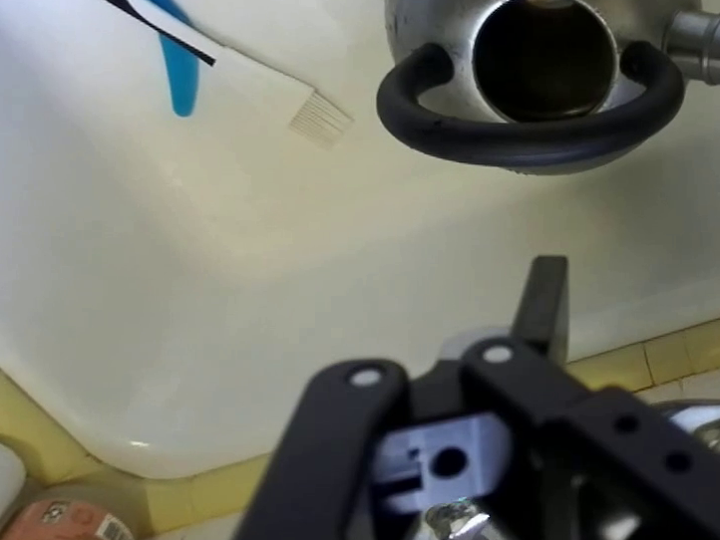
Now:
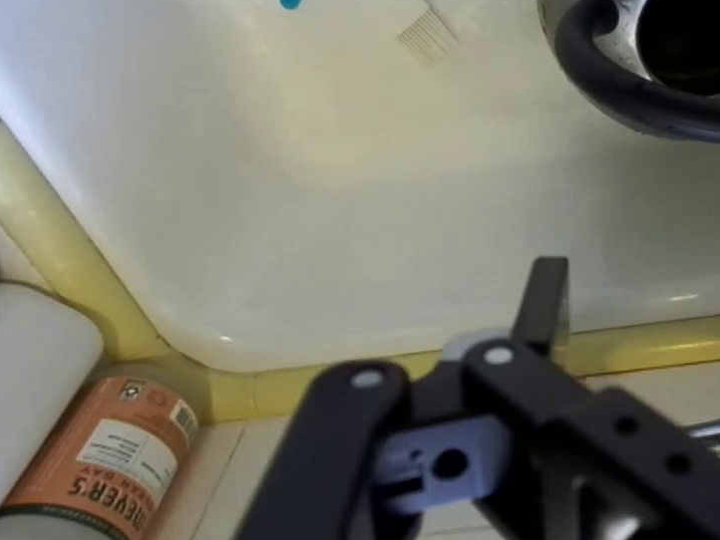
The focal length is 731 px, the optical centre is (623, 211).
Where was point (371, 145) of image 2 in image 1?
[292, 233]
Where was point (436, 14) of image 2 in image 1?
[322, 96]
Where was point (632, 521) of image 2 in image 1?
on the gripper
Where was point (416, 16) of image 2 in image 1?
[302, 101]
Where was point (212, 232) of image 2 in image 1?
[136, 343]
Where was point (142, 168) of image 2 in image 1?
[47, 291]
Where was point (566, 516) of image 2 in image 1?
on the gripper
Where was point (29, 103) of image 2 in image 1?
out of view
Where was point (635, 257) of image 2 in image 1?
hidden
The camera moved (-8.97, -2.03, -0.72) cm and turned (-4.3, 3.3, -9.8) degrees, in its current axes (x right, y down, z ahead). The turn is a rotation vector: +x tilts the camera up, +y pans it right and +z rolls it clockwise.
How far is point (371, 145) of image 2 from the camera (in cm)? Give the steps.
Match in image 1: (292, 233)
Lens distortion: small
Corrected for the turn = (292, 233) rotated by (4.3, -3.3, 9.8) degrees = (245, 116)
Shift in x = 245 − 371 = -126 px
Pixels from centre = 245 − 623 = -378 px
Depth = (focal length × move right − pixels from centre × move ahead) ÷ shift = (731 × (-8.97) − (-378) × (-0.72)) ÷ (-126) = (-6557.07 − 272.16) ÷ (-126) = -6829.23 ÷ (-126) = 54.2 cm
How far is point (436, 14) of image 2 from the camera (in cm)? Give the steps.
Match in image 1: (322, 96)
Lens distortion: small
Corrected for the turn = (322, 96) rotated by (4.3, -3.3, 9.8) degrees = (296, -20)
Shift in x = 296 − 436 = -140 px
Pixels from centre = 296 − 623 = -327 px
Depth = (focal length × move right − pixels from centre × move ahead) ÷ shift = (731 × (-8.97) − (-327) × (-0.72)) ÷ (-140) = (-6557.07 − 235.44) ÷ (-140) = -6792.51 ÷ (-140) = 48.5 cm
